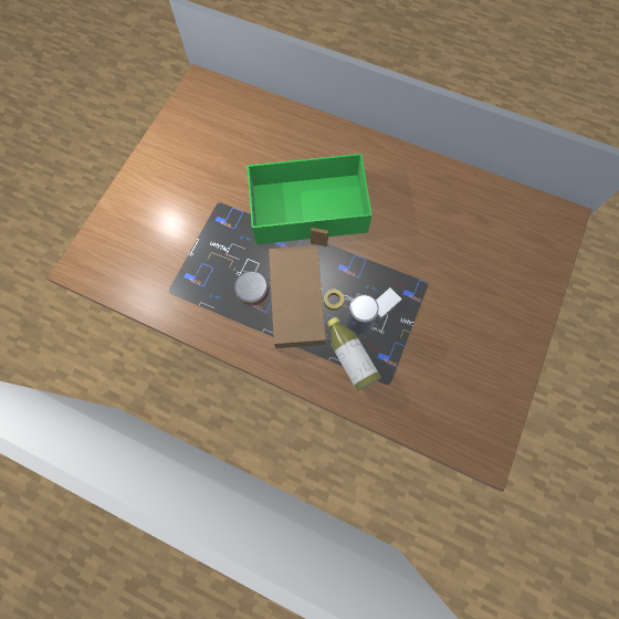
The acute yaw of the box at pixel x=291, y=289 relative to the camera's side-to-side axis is 86 degrees.
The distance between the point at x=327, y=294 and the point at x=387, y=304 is 6.0 inches.
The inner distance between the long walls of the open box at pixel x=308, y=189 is 6.9 inches.
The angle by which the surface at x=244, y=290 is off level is 1 degree.
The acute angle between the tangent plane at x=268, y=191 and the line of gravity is 90 degrees.
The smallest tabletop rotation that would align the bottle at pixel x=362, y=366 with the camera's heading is 25 degrees.
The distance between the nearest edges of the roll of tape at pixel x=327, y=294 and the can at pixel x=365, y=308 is 1.1 inches.
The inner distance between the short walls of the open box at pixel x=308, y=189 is 11.6 inches.
